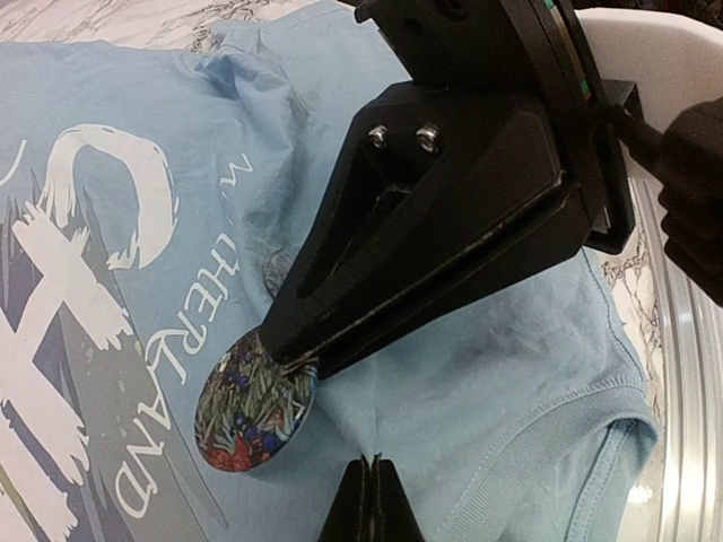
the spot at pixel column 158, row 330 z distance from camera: 12.7 cm.
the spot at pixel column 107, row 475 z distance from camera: 10.0 cm.
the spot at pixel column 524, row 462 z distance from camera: 12.1 cm.
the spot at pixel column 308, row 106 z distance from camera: 18.8 cm.
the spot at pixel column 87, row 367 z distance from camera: 11.5 cm.
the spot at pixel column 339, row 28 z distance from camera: 23.4 cm.
